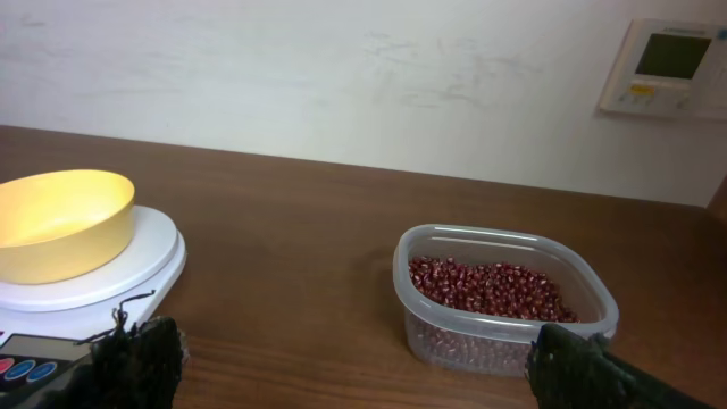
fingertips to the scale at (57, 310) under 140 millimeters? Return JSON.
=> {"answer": false}
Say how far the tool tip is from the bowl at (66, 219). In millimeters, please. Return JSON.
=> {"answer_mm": 371}
